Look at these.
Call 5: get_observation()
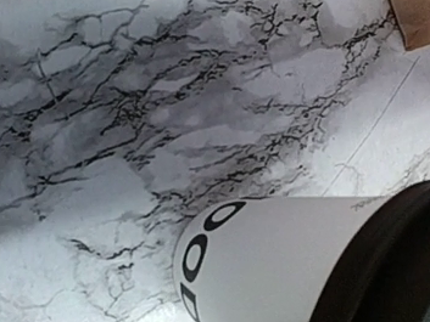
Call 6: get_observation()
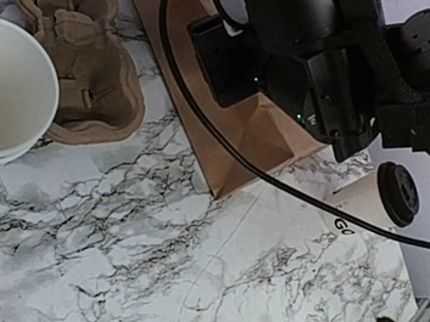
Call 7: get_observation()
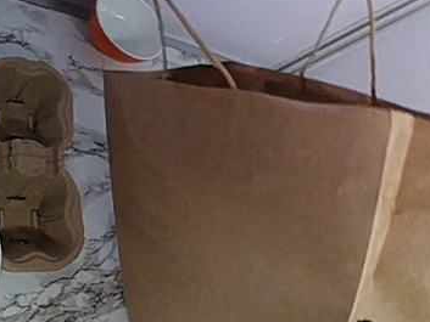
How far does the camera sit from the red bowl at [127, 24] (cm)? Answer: 56.3 cm
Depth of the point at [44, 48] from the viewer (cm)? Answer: 47.6 cm
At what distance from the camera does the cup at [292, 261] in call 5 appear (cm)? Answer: 10.2 cm
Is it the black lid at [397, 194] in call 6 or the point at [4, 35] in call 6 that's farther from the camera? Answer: the black lid at [397, 194] in call 6
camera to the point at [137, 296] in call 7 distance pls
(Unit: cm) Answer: 38.7 cm
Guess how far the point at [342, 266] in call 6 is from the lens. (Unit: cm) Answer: 56.0 cm
